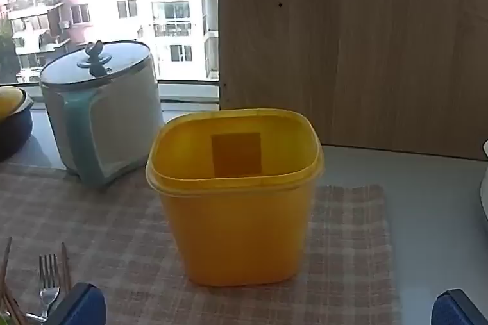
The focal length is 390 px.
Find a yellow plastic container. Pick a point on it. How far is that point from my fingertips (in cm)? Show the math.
Where the fingertips would meet: pixel (269, 280), depth ≈ 12.9 cm
Yellow plastic container: pixel (242, 202), depth ≈ 30.2 cm
Ahead = object depth - fingertip depth = 30.2 - 12.9 = 17.3 cm
Right of the fingertips ≈ -1.9 cm
Down from the fingertips ≈ -1.3 cm
Straight-line distance = sqrt(ahead^2 + right^2 + down^2) = sqrt(17.3^2 + (-1.9)^2 + (-1.3)^2) = 17.5 cm
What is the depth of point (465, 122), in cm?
54.4
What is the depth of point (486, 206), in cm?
41.8
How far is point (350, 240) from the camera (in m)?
0.43
